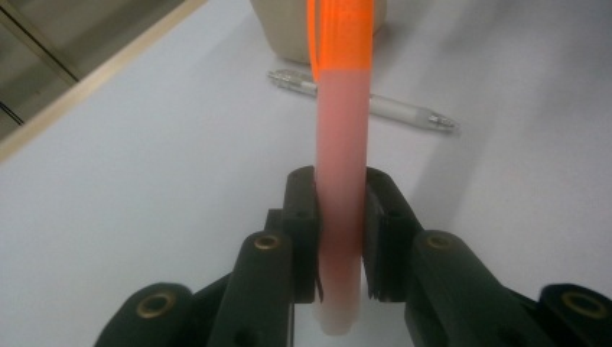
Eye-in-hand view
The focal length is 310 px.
Operator: What depth does the camera see the marker seen at (x=344, y=166) at? Measure in centimetres. Tell me briefly.
Robot: Close to 8.6 centimeters.
Operator: What depth does the camera see the spot at pixel (x=260, y=275) at? Measure in centimetres. Tell me briefly.
Robot: Close to 6.1 centimeters.
Operator: What depth does the camera see the spot at pixel (x=10, y=116) at? Measure in centimetres. Tell me briefly.
Robot: Close to 107.2 centimeters.
